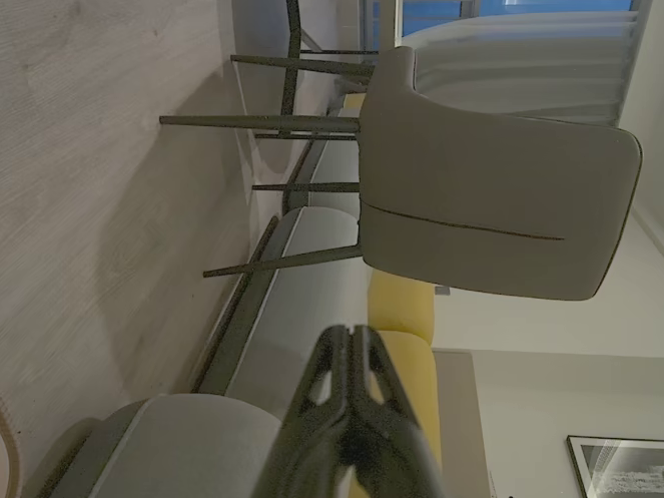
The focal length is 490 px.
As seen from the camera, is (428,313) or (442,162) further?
(428,313)

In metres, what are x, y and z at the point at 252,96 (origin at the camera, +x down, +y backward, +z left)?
(-0.466, -1.537, 0.241)

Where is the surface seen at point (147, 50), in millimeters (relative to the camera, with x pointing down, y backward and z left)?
(-373, -954, 345)

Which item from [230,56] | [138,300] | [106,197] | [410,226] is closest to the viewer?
[106,197]

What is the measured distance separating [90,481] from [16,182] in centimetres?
39.1

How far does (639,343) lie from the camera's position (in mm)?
2475

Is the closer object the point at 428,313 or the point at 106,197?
the point at 106,197

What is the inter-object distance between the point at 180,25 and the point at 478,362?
2.128 m

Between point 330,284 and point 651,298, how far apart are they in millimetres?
2342

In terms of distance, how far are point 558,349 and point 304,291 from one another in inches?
67.27

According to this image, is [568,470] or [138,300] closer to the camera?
[138,300]

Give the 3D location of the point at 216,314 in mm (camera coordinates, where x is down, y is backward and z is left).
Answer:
(169, -1286, 300)

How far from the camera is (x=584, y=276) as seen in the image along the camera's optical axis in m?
0.980

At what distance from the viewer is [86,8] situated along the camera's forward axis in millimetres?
775

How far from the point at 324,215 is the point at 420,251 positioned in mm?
754

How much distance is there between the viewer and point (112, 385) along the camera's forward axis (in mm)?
846

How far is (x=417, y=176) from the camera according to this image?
1.003 m

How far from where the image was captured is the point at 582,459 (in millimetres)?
2210

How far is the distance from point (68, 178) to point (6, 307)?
0.690 ft

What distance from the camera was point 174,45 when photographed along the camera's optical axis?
41.61 inches

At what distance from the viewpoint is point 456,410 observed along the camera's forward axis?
2.282 metres

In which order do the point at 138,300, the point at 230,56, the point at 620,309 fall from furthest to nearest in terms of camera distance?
the point at 620,309, the point at 230,56, the point at 138,300

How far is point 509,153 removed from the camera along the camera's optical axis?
92.2 cm
